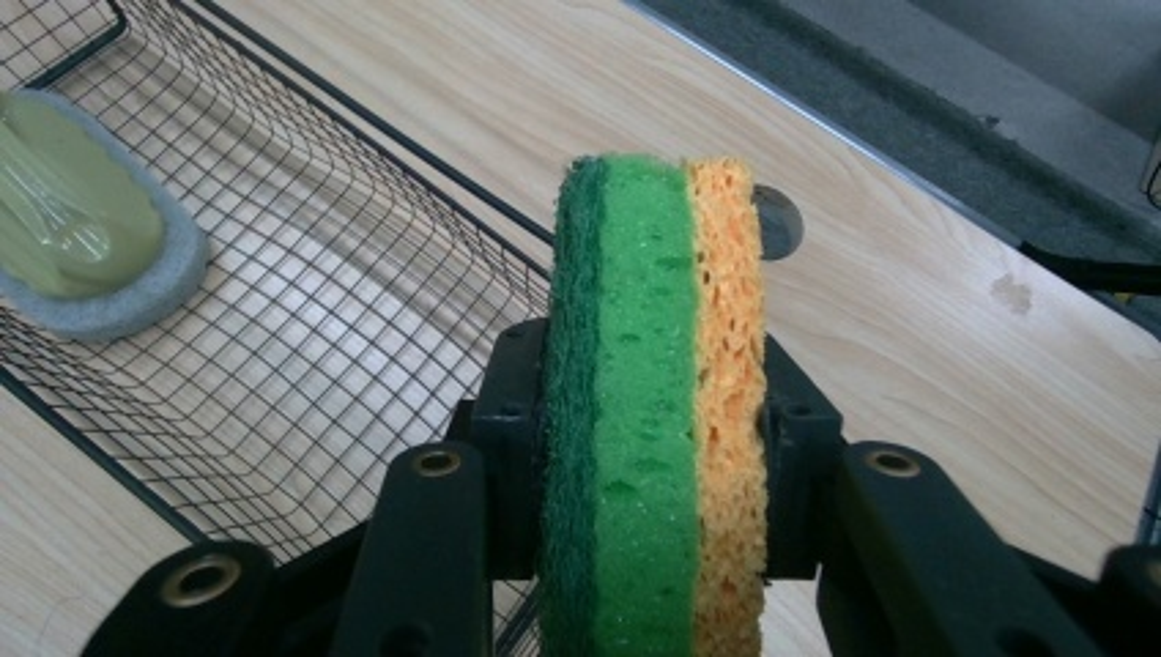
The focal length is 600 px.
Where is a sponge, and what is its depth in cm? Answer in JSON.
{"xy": [655, 551], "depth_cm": 6.7}
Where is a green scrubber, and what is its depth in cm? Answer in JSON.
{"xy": [617, 559], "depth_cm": 6.6}
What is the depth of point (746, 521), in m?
0.069
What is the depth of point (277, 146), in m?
0.317
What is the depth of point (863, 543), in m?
0.063
